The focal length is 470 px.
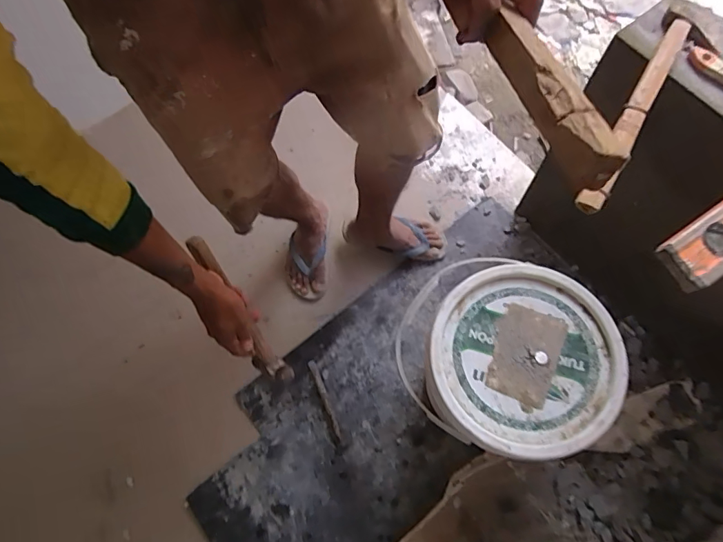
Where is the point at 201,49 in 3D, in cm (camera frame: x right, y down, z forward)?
(-18.1, -25.1, 52.8)

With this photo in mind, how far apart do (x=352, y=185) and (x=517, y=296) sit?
0.601m

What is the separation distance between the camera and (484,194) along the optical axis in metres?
1.190

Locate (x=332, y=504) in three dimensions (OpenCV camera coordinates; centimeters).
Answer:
(-6.1, 48.6, 97.1)

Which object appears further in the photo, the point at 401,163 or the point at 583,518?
the point at 583,518

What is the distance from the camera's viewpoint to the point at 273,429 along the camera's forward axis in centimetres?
102.4

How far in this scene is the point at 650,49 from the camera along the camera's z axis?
0.652m

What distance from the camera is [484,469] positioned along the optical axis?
0.924 metres

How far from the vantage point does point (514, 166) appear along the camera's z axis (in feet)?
3.966

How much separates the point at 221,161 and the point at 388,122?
235mm

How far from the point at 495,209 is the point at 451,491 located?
0.662 meters

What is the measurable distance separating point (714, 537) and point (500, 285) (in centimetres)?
65.4

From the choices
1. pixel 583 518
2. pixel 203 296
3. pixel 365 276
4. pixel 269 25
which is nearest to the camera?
pixel 269 25

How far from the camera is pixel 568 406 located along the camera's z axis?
72.6cm

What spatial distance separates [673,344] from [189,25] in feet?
3.454

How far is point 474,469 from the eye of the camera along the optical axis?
0.915 metres

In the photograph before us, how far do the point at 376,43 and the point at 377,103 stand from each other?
0.078 m

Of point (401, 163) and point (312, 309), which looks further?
point (312, 309)

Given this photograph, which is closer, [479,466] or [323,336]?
[479,466]

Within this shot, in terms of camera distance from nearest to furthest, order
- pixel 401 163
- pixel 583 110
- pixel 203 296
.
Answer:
1. pixel 583 110
2. pixel 203 296
3. pixel 401 163

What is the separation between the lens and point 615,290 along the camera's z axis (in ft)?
3.388

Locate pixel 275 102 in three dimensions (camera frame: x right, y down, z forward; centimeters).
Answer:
(-11.0, -21.6, 59.6)

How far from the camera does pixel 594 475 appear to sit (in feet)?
3.060
